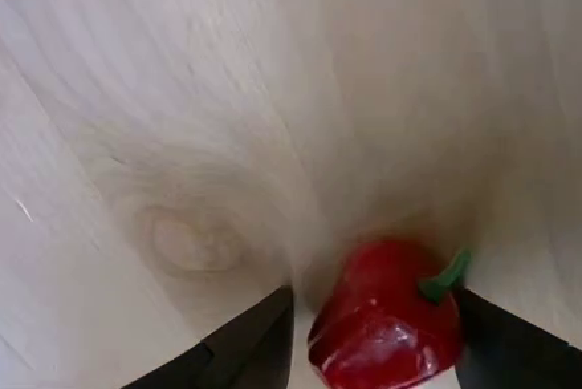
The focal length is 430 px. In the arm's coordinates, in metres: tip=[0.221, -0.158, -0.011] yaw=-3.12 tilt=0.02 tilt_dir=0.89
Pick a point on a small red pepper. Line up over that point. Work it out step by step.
Small red pepper: pixel (383, 323)
Going straight down, the gripper lands at: (376, 306)
Gap right in the image ~ 0.000 m
Gap up in the image ~ 0.009 m (measured in the arm's xy plane; from this camera angle, the point appears below the landing spot)
Image right, in the arm's axes = (cos(yaw), sin(yaw)) = (cos(-3.12), sin(-3.12)) = (-1.000, -0.022)
Image up, in the arm's axes = (-sin(yaw), cos(yaw)) = (0.022, -1.000)
Move = gap right * image right + gap up * image up = 0.000 * (-1.000, -0.022) + 0.009 * (0.022, -1.000) = (0.000, -0.009) m
New position = tip + move = (0.221, -0.158) + (0.000, -0.009) = (0.221, -0.167) m
Length of the move = sqrt(0.000**2 + (-0.009)**2) = 0.009 m
Lined up to begin with (within 0.02 m)? 0.009 < 0.02, so yes
